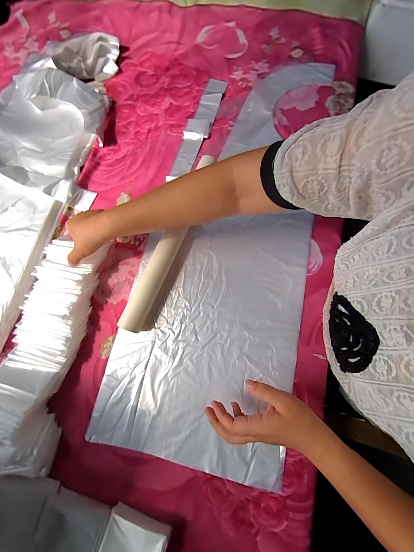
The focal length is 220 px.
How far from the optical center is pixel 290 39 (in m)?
0.517

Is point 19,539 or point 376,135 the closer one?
point 376,135

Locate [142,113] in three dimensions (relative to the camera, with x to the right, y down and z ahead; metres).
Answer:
(-0.149, -0.377, 0.500)

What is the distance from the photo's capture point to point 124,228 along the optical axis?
1.029ft

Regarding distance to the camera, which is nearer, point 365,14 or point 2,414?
point 2,414

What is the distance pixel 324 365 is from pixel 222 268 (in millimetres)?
243

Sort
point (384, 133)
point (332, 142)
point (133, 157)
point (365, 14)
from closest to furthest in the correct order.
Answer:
point (384, 133) < point (332, 142) < point (133, 157) < point (365, 14)

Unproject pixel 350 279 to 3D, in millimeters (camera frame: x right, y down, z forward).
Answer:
(184, 4, 276)

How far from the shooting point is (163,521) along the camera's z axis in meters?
0.313

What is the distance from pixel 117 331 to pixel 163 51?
0.681 meters

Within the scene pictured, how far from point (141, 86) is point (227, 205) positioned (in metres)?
0.463

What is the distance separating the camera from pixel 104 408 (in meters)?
0.357

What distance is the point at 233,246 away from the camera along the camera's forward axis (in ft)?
1.378

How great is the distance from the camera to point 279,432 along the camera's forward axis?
257mm

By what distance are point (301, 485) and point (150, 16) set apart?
1.034 m

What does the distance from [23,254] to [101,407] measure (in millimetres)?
316

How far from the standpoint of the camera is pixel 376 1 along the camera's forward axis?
524 mm

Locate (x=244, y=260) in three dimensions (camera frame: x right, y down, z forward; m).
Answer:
(0.071, -0.029, 0.409)

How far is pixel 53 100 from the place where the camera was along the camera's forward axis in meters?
0.478

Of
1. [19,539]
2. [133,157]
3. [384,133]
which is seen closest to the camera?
[384,133]

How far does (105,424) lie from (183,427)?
0.420ft

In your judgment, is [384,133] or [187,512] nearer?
[384,133]

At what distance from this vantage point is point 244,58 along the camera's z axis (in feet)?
1.694
